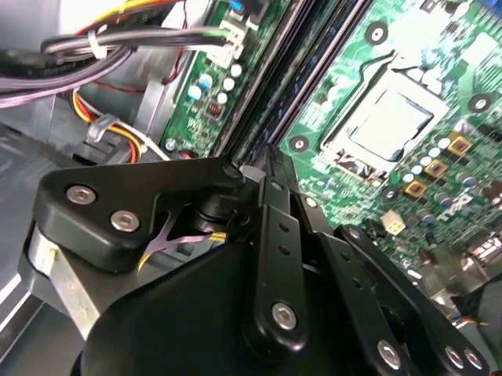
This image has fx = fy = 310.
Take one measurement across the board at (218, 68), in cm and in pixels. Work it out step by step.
Actual span ~ 3.3 cm
Edges: (197, 56), (247, 86)
Apparent span = sqrt((247 - 197)**2 + (86 - 56)**2) = 58 px
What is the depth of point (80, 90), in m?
0.21
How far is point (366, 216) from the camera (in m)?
0.23
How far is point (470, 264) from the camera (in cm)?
22.9
